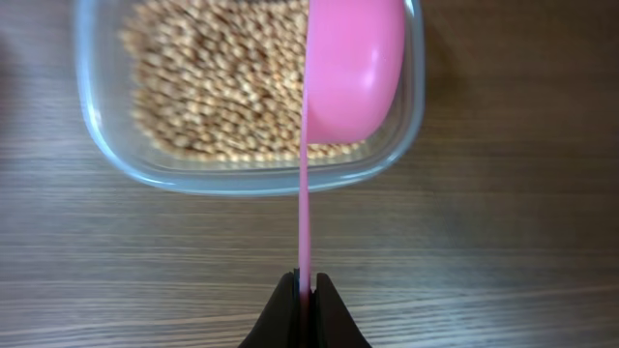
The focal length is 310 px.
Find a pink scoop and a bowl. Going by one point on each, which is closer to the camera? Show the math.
Pink scoop: at (355, 28), depth ≈ 9.9 cm
Bowl: at (244, 179), depth ≈ 15.6 cm
Comparison: 9.9 < 15.6
Closer to the camera: pink scoop
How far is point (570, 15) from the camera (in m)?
0.240
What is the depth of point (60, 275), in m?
0.213
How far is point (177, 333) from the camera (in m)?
0.225
